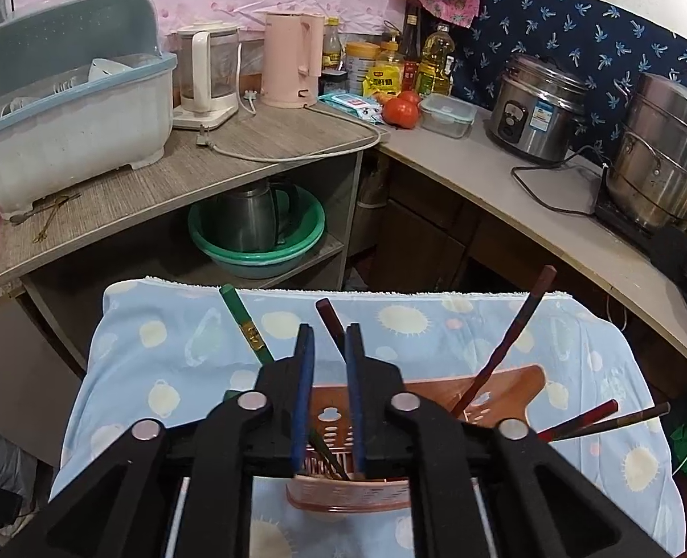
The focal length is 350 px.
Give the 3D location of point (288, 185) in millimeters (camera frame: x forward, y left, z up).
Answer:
(801, 130, 219)

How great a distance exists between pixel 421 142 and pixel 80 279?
0.918 m

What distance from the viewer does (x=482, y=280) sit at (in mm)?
894

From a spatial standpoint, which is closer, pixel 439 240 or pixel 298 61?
pixel 298 61

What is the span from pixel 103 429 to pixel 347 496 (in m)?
0.254

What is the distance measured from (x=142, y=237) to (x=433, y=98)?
0.888 metres

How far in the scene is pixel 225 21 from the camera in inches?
25.22

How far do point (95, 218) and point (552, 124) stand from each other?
0.990m

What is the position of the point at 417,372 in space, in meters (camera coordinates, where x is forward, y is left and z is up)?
(0.365, -0.080, -0.102)

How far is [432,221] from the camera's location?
0.891 m

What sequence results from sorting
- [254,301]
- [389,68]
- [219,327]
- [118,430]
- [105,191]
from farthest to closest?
[389,68] > [105,191] > [254,301] > [219,327] > [118,430]

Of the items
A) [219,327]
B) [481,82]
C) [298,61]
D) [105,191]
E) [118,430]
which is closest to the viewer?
[118,430]

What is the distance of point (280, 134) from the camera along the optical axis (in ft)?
2.175

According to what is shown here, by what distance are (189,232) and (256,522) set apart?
0.761m

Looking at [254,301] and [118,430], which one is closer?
[118,430]

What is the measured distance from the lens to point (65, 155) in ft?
1.260

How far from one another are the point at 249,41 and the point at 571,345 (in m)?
0.946

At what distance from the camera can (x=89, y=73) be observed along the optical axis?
1.441 feet

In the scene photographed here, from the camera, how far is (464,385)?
0.733 ft

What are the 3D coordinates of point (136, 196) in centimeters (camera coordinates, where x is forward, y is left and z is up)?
(46.2, 31.9, 12.1)

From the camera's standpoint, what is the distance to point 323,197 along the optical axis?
91.9cm

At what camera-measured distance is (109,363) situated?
1.057ft
